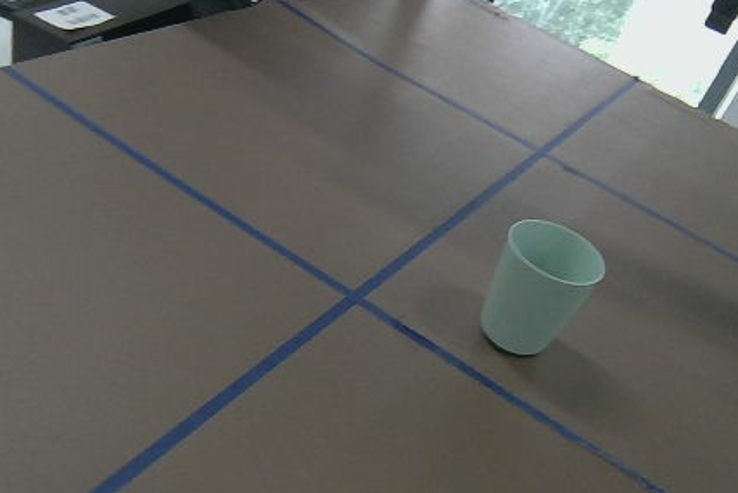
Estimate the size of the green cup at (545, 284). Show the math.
Physical span ≈ 10.4 cm
Edge pixels: (522, 353), (565, 227)
Apparent span = √((565 - 522)² + (353 - 227)²) = 133 px
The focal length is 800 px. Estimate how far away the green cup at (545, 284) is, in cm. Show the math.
Distance from the camera = focal length × physical span / apparent span = 800 × 10.4 / 133 = 62.6 cm
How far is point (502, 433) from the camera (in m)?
0.558
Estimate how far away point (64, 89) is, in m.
0.720
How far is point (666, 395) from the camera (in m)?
0.647
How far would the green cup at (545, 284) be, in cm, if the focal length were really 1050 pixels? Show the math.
Distance from the camera = focal length × physical span / apparent span = 1050 × 10.4 / 133 = 82.1 cm
